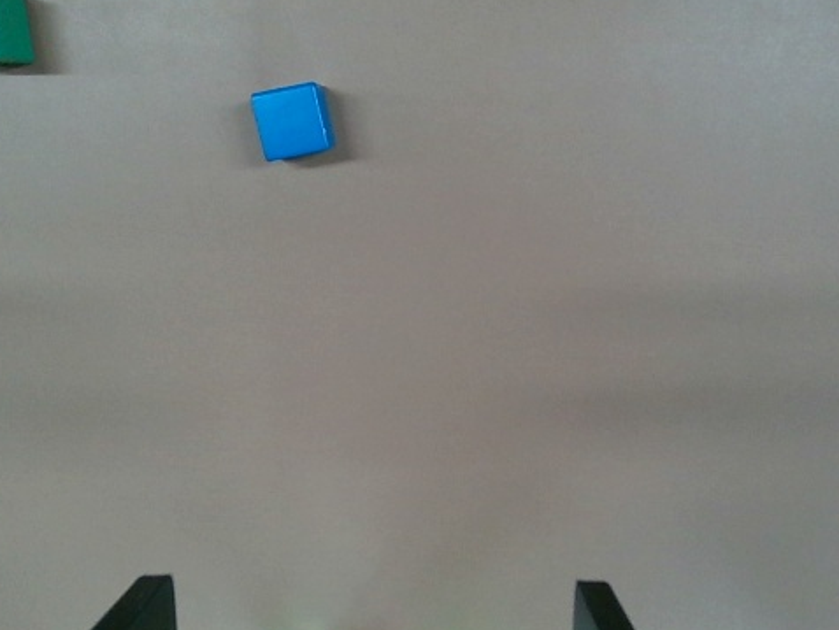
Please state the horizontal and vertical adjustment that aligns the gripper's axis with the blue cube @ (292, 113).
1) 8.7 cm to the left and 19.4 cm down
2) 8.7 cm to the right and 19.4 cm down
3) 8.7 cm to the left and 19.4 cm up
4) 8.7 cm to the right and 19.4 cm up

3

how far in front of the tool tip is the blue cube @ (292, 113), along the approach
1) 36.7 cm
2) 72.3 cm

1

